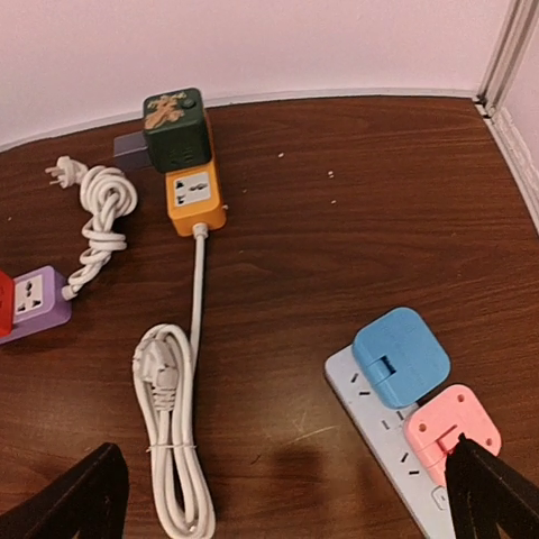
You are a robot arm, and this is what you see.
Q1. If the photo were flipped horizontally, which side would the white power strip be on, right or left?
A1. Left

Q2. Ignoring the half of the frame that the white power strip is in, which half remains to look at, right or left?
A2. Left

